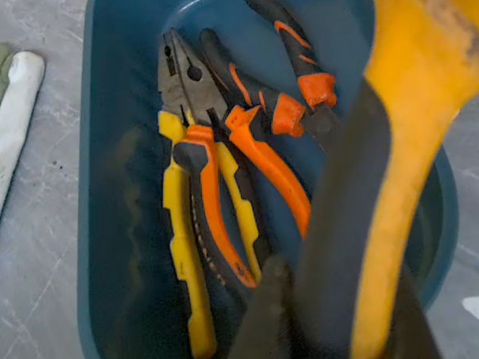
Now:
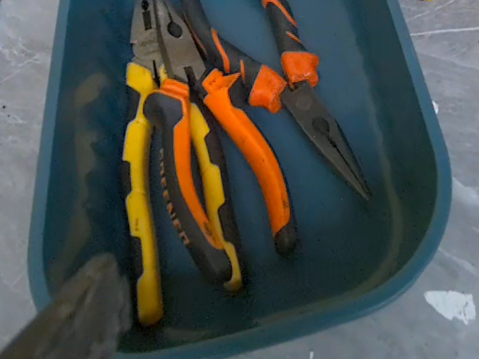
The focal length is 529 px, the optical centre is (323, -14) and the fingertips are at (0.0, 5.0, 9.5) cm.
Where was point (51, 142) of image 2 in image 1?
[88, 210]
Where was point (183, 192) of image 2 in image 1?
[214, 235]
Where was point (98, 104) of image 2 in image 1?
[136, 157]
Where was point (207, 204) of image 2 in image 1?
[243, 240]
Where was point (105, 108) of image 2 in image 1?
[143, 159]
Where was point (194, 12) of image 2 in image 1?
[212, 52]
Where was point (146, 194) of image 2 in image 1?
[188, 237]
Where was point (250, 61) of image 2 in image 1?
[270, 91]
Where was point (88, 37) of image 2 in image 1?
[119, 93]
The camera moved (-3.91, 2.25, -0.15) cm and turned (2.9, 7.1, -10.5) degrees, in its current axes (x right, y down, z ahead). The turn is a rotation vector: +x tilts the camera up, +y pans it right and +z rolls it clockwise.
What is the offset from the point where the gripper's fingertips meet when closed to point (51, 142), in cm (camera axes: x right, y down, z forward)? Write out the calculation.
In image 1: (88, 210)
Lens distortion: small
With the camera's turn undone = (88, 210) rotated by (-2.9, -7.1, 10.5) degrees = (-46, 202)
Disparity in x = -46 − 51 = -97 px
Pixels from centre = -46 − 323 = -369 px
Depth = (focal length × move right − pixels from centre × move ahead) / disparity = (529 × (-3.91) − (-369) × (-0.15)) / (-97) = (-2068.39 − 55.35) / (-97) = -2123.74 / (-97) = 21.9 cm
Right of the camera ≈ -11.2 cm
Down from the camera ≈ 6.1 cm
From the fingertips = (right, down, depth) − fingertips = (-11.2, 6.1, 21.9) − (0.0, 5.0, 9.5) = (-11.2, 1.1, 12.4) cm
Between the fingers? no
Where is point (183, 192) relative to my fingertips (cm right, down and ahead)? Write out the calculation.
In image 1: (214, 235)
Lens distortion: small
With the camera's turn undone = (214, 235) rotated by (-2.9, -7.1, 10.5) degrees = (90, 247)
Disparity in x = 90 − 183 = -93 px
Pixels from centre = 90 − 323 = -233 px
Depth = (focal length × move right − pixels from centre × move ahead) / disparity = (529 × (-3.91) − (-233) × (-0.15)) / (-93) = (-2068.39 − 34.95) / (-93) = -2103.34 / (-93) = 22.6 cm
Right of the camera ≈ -6.0 cm
Down from the camera ≈ 8.3 cm
From the fingertips = (right, down, depth) − fingertips = (-6.0, 8.3, 22.6) − (0.0, 5.0, 9.5) = (-6.0, 3.3, 13.1) cm
Between the fingers? no
